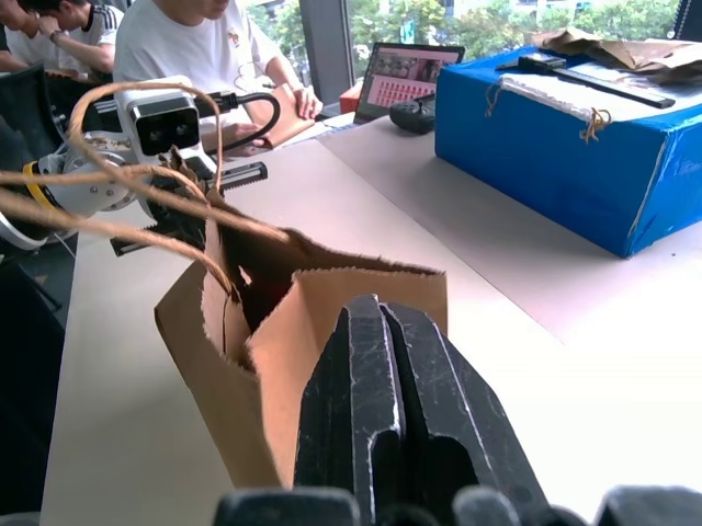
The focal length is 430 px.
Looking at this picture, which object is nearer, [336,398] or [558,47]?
[336,398]

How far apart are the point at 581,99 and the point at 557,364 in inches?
9.90

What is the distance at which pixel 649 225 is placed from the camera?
1.230ft

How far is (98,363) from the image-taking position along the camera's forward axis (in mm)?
374

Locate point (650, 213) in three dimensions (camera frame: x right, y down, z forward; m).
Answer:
(0.261, -0.043, 0.365)

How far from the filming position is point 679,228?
401mm

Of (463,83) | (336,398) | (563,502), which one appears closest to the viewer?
(336,398)

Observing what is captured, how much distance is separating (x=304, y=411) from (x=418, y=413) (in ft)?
0.06

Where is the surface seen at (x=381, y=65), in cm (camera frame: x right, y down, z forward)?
(8.4, -46.6, 101.1)

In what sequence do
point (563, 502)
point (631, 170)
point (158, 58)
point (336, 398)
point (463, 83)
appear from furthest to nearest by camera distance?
point (158, 58), point (463, 83), point (631, 170), point (563, 502), point (336, 398)

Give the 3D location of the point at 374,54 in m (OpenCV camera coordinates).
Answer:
(0.069, -0.499, 1.025)

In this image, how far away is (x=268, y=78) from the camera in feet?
3.64

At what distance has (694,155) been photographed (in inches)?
13.70

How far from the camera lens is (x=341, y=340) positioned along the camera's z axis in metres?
0.07

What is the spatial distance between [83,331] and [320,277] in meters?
0.35

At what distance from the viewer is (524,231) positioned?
17.03 inches

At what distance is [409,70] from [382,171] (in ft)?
1.59

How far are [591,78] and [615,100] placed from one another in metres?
0.06

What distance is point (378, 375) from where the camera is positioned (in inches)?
2.55

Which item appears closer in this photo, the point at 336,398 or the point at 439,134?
the point at 336,398

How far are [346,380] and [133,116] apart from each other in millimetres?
278

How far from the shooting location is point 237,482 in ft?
0.54

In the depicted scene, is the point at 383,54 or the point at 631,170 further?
the point at 383,54
